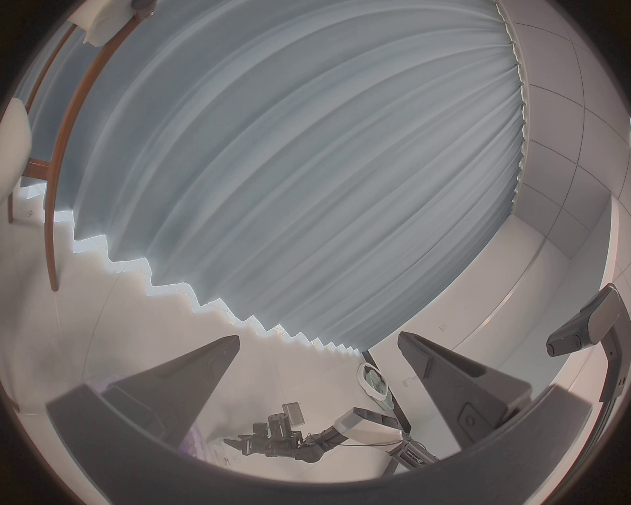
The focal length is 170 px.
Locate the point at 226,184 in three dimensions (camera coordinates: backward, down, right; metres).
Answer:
(-0.416, -0.189, -0.242)

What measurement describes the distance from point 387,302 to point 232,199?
1222 mm

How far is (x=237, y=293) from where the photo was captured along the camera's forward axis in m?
0.765

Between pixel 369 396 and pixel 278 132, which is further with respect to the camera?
pixel 369 396

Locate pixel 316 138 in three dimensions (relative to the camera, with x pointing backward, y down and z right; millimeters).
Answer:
(-492, -374, 4)

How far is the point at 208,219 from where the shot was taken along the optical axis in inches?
17.46

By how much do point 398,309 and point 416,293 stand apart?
22.3 cm

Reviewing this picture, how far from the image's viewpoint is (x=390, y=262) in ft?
3.147

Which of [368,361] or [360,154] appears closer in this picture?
[360,154]

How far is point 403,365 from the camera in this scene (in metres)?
1.582

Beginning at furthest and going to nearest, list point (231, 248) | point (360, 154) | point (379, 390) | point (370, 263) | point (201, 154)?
1. point (379, 390)
2. point (370, 263)
3. point (231, 248)
4. point (360, 154)
5. point (201, 154)

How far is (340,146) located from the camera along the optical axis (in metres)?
0.533

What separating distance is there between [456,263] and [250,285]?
183.9 centimetres

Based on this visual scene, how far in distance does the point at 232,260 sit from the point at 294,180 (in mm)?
376

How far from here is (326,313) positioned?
3.430 ft

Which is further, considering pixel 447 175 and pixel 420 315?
pixel 420 315

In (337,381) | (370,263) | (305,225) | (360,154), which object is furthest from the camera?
(337,381)

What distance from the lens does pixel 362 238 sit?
2.559ft

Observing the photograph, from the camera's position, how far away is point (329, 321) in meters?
1.118

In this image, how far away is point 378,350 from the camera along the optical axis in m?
1.836

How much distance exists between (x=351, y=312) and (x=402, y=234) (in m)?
0.615

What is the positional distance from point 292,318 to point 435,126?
1297 mm

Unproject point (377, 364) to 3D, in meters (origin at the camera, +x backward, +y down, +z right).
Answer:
(-1.751, 1.330, 0.751)
